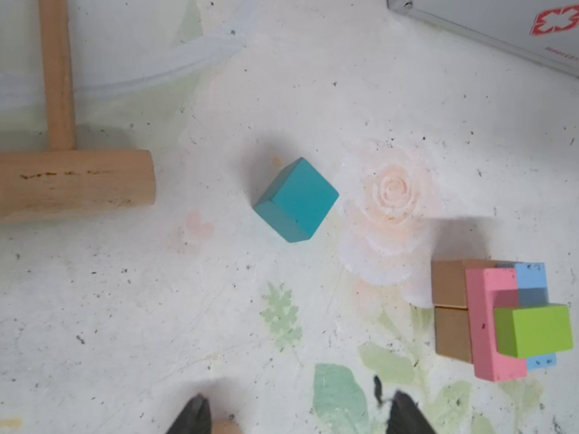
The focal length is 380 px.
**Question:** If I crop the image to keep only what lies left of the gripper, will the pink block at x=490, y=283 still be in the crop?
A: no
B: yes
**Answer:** A

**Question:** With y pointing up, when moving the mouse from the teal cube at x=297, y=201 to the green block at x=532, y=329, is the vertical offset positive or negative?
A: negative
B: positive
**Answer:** A

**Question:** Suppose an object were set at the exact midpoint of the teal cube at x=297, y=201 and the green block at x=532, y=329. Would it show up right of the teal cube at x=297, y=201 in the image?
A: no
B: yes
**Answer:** B

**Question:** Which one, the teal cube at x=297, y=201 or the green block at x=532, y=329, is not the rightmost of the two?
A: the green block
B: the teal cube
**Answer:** B

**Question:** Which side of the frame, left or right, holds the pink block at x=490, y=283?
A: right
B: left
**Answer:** A

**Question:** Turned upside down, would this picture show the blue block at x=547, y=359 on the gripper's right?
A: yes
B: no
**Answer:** B

